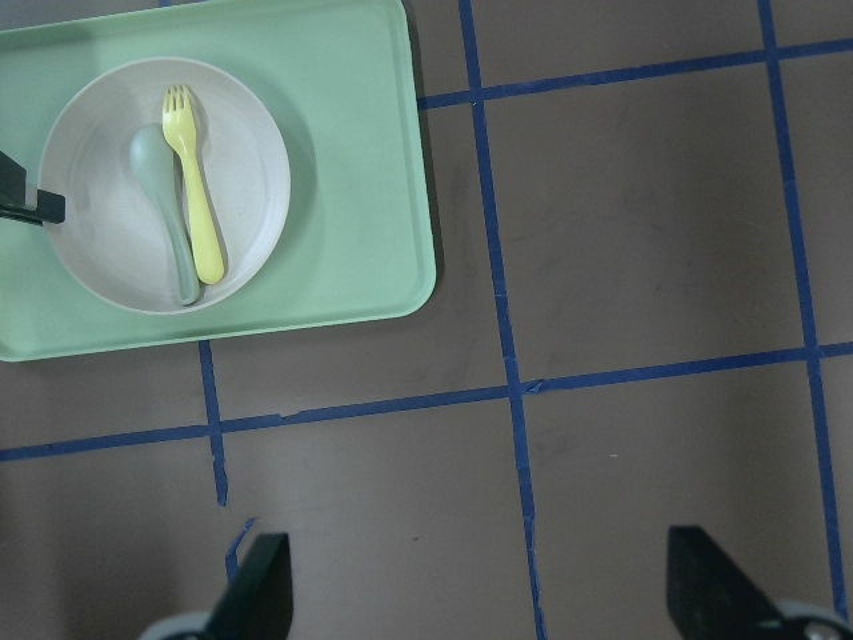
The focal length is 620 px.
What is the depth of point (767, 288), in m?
0.492
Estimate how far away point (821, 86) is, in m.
0.489
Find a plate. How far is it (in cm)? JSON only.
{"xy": [111, 240], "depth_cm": 50.5}
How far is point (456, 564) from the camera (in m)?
0.500
